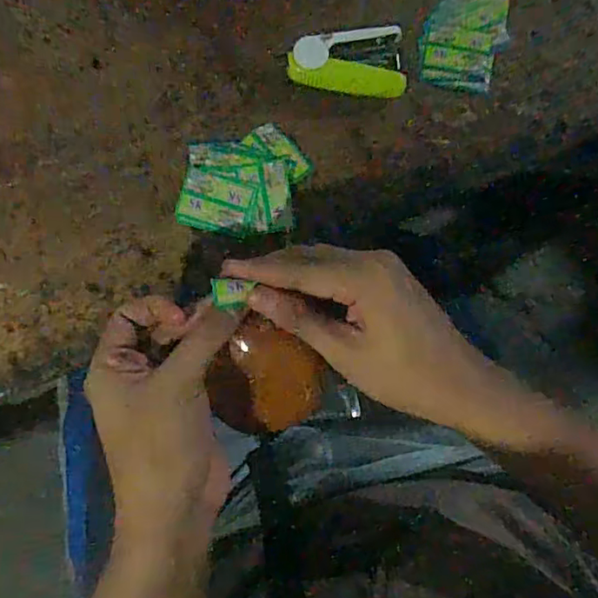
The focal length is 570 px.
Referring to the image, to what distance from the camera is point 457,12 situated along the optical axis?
0.43 m

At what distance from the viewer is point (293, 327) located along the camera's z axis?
0.32 metres

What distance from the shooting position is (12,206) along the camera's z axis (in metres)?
0.41

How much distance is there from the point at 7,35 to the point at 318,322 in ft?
1.06

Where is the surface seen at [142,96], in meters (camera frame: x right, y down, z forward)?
(-0.116, -0.151, 0.421)

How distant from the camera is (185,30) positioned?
42.4 centimetres

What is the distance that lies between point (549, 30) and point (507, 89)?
58 mm

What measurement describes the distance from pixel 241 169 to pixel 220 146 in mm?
24

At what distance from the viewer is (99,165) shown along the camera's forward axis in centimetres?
41.5

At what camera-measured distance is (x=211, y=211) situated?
0.41m

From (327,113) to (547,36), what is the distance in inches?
7.04

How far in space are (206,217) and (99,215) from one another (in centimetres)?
7.9

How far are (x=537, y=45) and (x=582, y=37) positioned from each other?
3.6cm

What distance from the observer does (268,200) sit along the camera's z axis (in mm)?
409

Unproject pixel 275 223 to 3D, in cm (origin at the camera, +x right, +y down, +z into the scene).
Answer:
(-1.7, -5.4, 40.8)

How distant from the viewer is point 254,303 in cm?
31.9

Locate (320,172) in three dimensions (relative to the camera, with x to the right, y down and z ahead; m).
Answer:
(0.016, -0.093, 0.418)

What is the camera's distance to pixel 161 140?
41.9 cm
